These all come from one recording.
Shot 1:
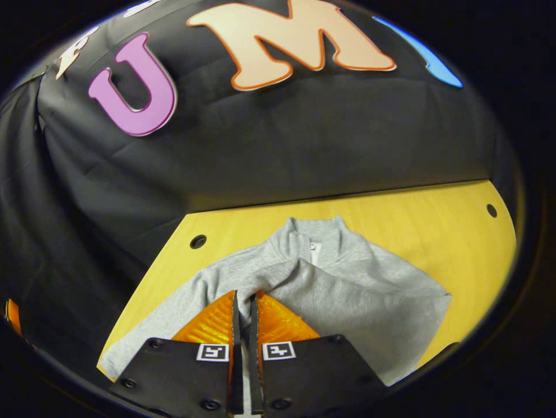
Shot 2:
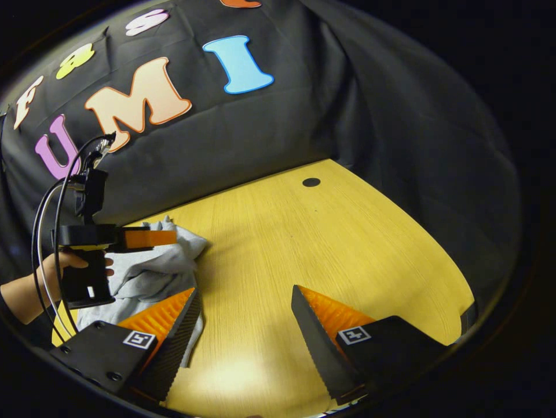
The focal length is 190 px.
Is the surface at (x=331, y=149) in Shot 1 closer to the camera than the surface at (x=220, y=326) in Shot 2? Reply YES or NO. NO
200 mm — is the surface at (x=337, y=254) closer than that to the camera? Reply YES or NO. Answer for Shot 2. NO
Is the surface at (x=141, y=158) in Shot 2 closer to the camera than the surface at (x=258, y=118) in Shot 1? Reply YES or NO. NO
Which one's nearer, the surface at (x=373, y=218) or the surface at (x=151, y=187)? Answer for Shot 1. surface at (x=373, y=218)
